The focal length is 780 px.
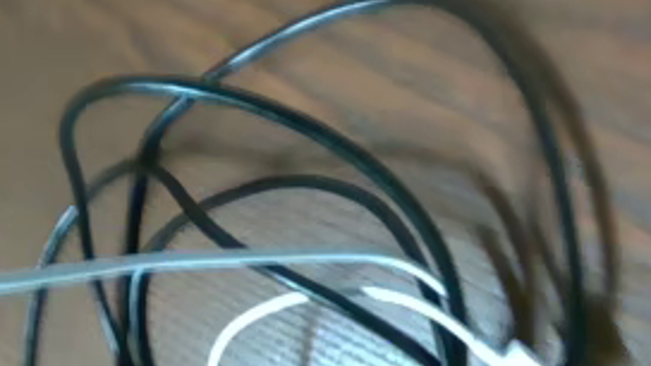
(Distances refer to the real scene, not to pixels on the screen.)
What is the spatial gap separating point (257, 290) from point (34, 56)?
0.141m

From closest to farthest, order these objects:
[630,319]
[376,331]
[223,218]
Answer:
[630,319] → [376,331] → [223,218]

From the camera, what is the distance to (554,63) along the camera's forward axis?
22.5 cm

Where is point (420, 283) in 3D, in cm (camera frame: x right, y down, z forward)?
(2.8, 3.1, 23.8)

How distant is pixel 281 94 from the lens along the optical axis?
0.262 m

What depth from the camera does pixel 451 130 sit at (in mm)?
237

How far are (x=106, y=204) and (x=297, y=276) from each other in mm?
88

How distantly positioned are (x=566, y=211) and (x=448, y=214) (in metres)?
0.033

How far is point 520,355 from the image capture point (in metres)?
0.219

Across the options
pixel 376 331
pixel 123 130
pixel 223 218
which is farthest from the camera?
pixel 123 130

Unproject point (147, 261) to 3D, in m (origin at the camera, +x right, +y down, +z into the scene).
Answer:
(-0.066, 0.029, 0.281)

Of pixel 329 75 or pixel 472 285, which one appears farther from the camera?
pixel 329 75

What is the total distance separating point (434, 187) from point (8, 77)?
0.628 ft

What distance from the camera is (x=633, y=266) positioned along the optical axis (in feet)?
0.704

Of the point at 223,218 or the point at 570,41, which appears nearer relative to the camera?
the point at 570,41

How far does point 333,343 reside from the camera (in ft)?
0.823

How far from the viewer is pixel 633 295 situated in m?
0.214

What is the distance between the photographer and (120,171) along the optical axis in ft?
0.956

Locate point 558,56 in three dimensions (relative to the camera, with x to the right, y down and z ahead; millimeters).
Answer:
(63, -34, 225)

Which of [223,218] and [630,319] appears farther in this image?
[223,218]

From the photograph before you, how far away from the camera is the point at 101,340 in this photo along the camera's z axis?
294 millimetres
